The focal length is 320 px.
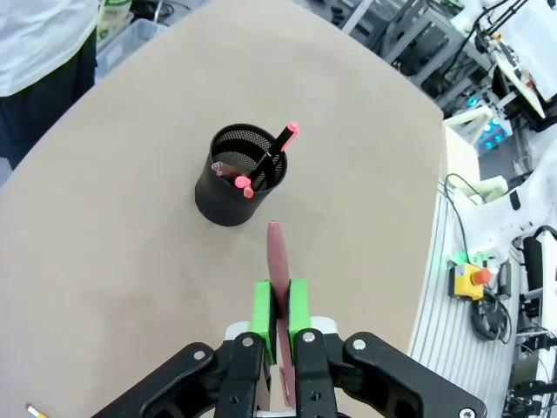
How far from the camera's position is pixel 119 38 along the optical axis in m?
1.301

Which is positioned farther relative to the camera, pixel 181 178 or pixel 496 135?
pixel 496 135

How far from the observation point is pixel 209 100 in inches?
17.45

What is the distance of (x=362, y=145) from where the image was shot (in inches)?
21.13

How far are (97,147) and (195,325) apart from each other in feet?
0.828

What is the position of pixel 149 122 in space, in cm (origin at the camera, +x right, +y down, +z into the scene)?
(-17.9, -12.6, 39.2)

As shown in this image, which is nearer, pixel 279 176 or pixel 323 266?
pixel 279 176

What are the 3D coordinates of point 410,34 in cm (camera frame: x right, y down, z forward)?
(86.8, -121.3, 175.4)

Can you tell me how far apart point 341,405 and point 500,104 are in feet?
8.587

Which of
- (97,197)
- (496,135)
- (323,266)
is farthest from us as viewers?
(496,135)

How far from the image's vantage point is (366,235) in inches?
18.43

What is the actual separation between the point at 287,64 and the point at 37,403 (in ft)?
2.103

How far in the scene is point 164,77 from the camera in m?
0.426

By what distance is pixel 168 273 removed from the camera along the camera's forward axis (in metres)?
0.338

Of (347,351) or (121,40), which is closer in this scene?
(347,351)

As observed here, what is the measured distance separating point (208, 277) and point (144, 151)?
180 mm

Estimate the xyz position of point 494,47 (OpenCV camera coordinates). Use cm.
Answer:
(166.0, -130.4, 179.7)

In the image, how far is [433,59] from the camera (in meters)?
1.897

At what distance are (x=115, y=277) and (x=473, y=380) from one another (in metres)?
0.828

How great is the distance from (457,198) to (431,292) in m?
0.329

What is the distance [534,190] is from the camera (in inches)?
21.98

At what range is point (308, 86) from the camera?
0.539 metres

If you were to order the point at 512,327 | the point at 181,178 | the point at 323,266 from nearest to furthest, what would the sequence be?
the point at 181,178 < the point at 323,266 < the point at 512,327
